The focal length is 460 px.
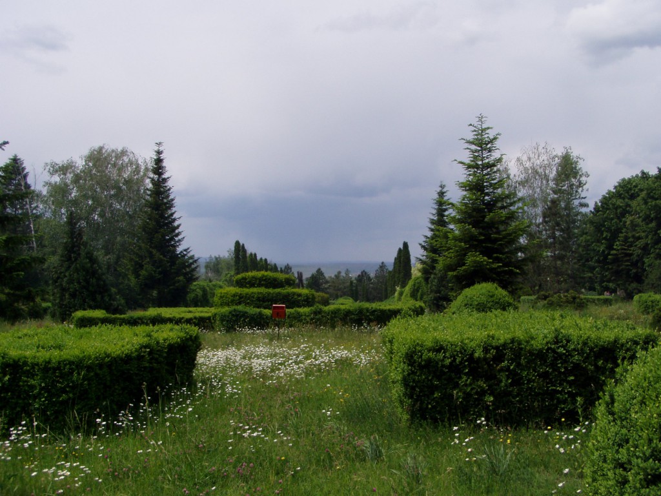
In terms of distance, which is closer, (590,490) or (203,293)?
(590,490)

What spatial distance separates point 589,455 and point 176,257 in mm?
31299

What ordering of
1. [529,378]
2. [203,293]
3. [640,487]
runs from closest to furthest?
[640,487], [529,378], [203,293]

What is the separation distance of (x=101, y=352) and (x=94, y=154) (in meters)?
34.4

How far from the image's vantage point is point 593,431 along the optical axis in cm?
314

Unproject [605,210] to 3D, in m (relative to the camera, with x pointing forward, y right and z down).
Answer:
(36.88, 22.29, -3.06)

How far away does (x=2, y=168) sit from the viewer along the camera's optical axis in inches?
601

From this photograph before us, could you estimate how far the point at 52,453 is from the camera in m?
4.54

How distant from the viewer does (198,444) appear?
4562 millimetres

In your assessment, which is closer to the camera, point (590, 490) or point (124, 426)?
point (590, 490)

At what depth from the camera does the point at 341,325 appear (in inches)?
586

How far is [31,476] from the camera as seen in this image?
393 centimetres

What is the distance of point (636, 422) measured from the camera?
107 inches

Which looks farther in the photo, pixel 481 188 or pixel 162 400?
pixel 481 188

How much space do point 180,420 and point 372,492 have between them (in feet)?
9.49

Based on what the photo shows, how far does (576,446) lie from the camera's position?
423 centimetres

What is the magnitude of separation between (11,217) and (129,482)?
1646cm

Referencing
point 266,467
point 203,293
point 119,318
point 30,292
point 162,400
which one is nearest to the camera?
point 266,467

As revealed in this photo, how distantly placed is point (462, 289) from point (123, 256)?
2728cm

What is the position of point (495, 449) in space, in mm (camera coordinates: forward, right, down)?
(4125, 1494, 1827)

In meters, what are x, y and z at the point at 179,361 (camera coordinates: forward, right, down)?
(6.84, -2.27, 1.71)

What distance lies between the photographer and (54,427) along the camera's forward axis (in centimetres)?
514

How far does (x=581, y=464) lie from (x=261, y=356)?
6.53 metres
